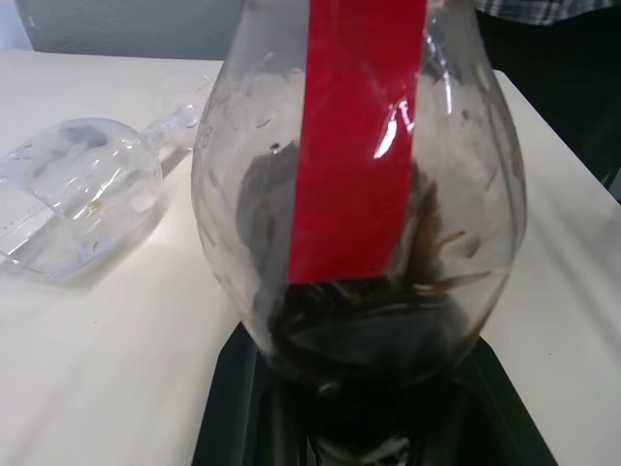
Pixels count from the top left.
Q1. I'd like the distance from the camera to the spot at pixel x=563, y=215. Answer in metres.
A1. approximately 0.239 metres

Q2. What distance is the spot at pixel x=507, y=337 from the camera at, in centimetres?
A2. approximately 16.8 centimetres

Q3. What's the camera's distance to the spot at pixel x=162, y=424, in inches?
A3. approximately 5.5 inches

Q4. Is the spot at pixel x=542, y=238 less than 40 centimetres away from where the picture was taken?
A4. yep

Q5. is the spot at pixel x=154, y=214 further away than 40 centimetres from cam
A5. nope

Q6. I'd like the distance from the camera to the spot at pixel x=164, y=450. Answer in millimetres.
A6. approximately 132 millimetres

